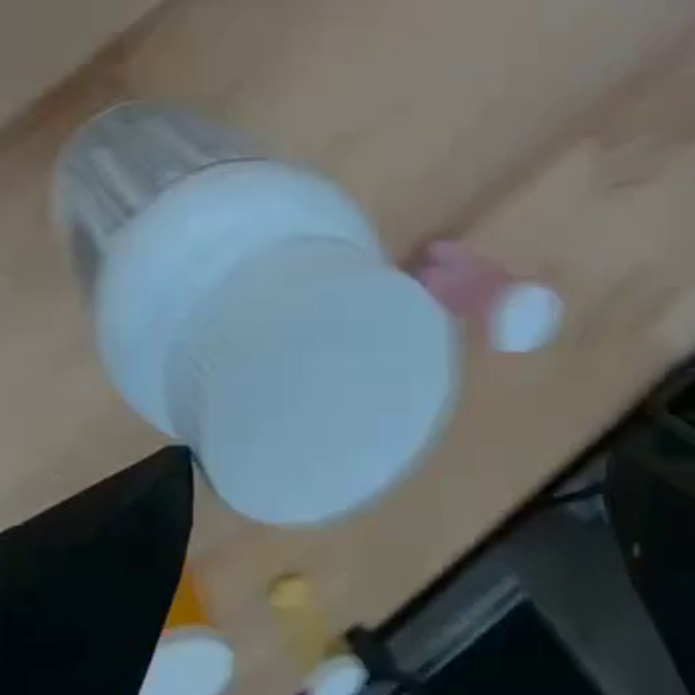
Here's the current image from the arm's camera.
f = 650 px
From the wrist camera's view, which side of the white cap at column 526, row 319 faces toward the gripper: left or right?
left
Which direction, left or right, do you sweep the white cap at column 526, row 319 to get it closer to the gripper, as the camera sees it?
left
